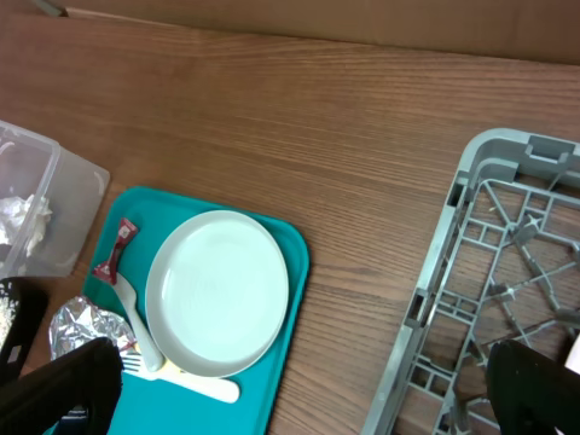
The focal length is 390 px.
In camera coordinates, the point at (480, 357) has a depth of fourteen inches.
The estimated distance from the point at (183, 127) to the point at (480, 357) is eighteen inches.
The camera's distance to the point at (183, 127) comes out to twenty-one inches.
